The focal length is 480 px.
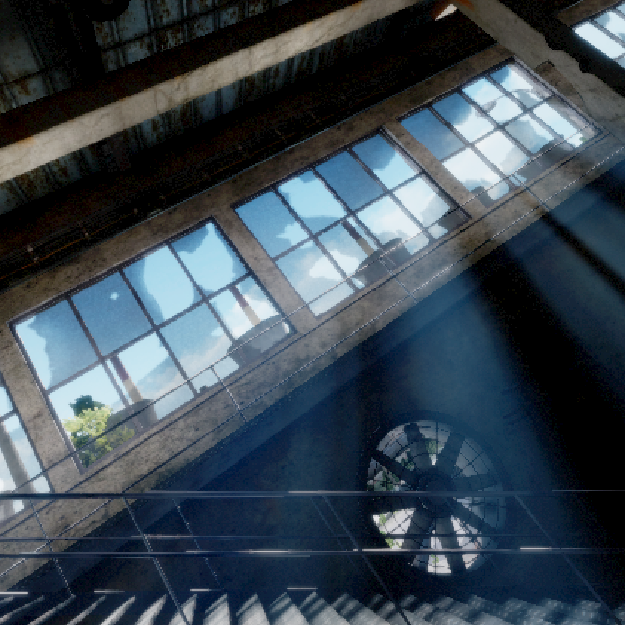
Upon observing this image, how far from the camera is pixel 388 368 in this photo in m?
7.76

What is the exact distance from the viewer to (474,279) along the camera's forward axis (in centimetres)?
578

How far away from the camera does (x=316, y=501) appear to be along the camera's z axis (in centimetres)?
690

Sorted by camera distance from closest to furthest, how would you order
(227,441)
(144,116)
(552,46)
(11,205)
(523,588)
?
(523,588) < (227,441) < (144,116) < (552,46) < (11,205)

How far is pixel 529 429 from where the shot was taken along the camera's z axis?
783cm

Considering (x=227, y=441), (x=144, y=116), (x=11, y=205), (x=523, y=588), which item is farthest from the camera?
(x=11, y=205)

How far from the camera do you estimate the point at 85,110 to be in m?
4.90

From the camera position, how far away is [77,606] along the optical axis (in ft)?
10.9

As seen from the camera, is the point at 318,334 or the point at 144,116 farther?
the point at 318,334

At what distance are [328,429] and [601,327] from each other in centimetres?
506

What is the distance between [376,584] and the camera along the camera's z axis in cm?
670

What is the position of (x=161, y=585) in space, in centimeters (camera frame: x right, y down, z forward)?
(-194, 340, 620)

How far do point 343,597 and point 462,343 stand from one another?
5314 millimetres

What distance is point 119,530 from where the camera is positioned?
422 cm

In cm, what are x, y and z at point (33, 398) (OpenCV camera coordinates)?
(-405, 123, 661)

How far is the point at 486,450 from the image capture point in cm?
749

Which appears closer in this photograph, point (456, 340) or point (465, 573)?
point (465, 573)

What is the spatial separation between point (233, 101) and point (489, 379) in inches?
268

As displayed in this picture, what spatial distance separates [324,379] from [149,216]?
4724 mm

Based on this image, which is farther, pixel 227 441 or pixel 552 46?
pixel 552 46

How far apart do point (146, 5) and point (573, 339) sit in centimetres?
807

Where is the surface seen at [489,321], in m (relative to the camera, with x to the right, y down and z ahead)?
(2.88, 0.09, 8.38)

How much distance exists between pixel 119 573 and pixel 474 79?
37.3 ft
